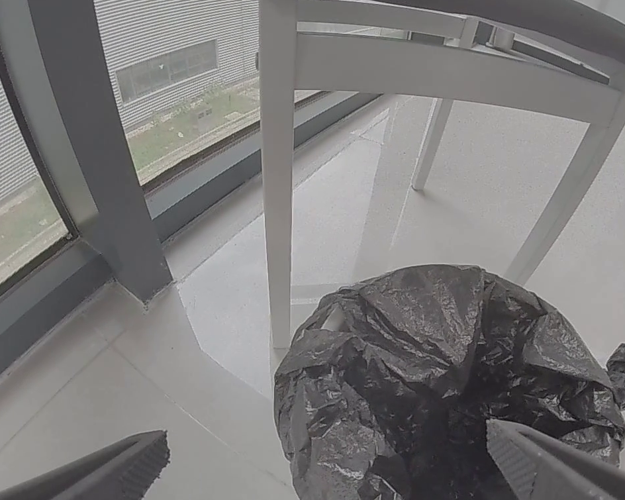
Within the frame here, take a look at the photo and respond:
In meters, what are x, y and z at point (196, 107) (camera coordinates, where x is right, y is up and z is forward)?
(-0.231, 0.285, 0.638)

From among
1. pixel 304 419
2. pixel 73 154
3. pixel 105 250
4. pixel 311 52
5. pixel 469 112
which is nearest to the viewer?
pixel 304 419

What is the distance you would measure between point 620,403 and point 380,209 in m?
0.55

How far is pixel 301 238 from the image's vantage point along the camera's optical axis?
616mm

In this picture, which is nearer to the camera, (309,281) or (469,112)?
(309,281)

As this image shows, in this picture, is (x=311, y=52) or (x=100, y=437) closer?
(x=311, y=52)

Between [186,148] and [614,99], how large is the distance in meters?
0.69

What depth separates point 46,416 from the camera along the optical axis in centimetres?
37.1

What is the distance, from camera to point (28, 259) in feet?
1.47

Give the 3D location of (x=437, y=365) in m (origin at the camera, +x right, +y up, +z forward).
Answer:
(0.094, -0.086, 0.240)

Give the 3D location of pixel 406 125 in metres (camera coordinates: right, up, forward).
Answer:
(0.283, 0.377, 0.981)

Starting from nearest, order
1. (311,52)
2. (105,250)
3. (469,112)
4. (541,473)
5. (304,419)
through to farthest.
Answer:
(541,473) → (304,419) → (311,52) → (105,250) → (469,112)

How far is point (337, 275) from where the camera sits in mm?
566

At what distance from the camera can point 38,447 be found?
341 millimetres

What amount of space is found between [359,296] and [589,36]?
0.28 m

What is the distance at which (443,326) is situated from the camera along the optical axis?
0.25 metres

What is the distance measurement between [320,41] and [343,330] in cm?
20.3

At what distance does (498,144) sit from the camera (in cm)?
98.3

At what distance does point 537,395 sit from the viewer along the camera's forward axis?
23.3 centimetres

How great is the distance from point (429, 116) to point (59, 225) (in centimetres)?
105.0

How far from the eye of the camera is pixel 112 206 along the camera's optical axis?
15.79 inches

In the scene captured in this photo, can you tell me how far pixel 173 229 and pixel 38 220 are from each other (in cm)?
23.3

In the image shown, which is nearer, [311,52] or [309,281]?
[311,52]
